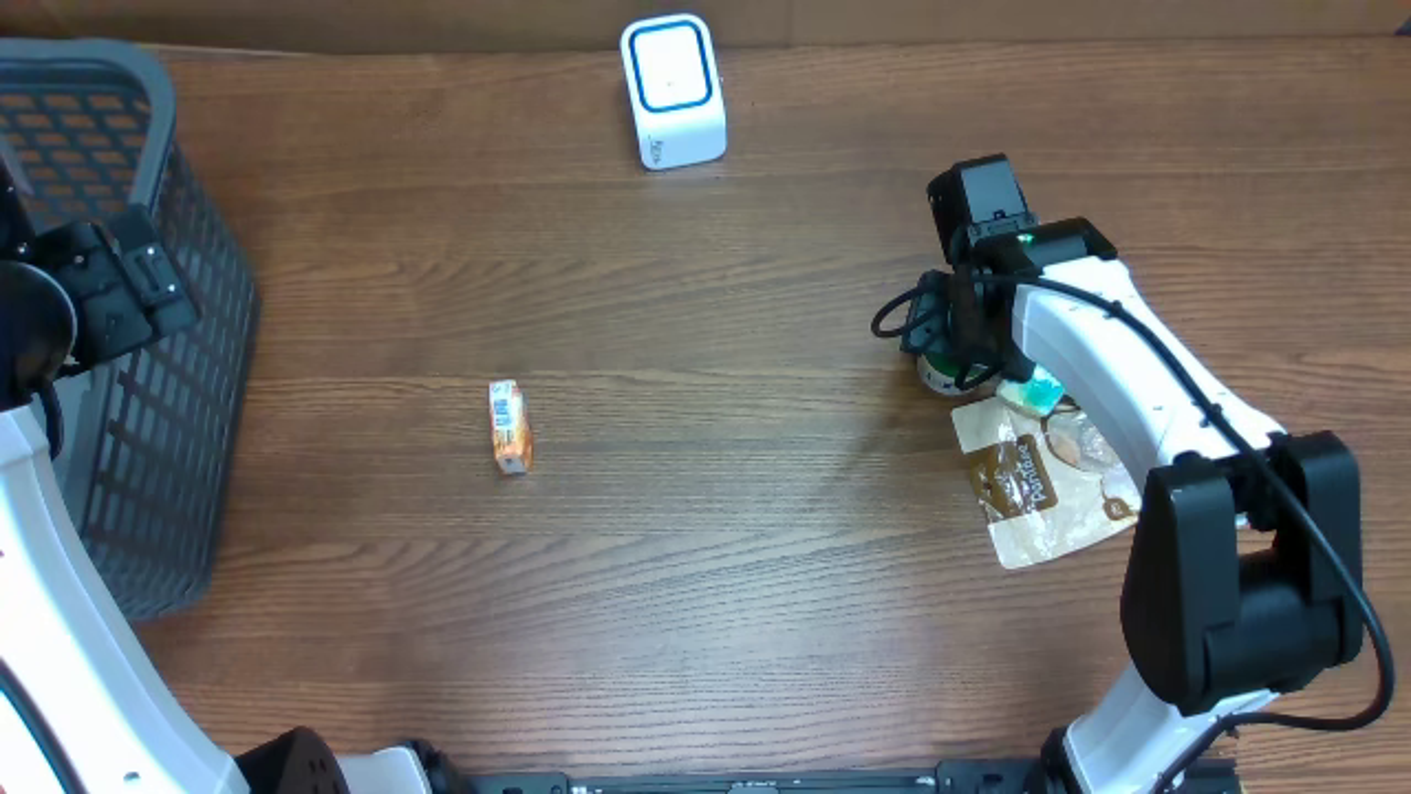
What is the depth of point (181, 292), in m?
0.53
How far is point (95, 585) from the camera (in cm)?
38.0
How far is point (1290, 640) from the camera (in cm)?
47.0
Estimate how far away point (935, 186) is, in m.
0.73
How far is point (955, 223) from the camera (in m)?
0.71
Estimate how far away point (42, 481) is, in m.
0.37
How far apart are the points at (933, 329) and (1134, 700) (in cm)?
33.0
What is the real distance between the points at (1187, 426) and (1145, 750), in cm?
21.5
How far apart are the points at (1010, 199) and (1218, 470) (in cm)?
28.9
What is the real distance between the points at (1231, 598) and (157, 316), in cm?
54.8
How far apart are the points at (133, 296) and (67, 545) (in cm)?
17.7
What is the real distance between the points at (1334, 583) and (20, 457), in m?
0.55
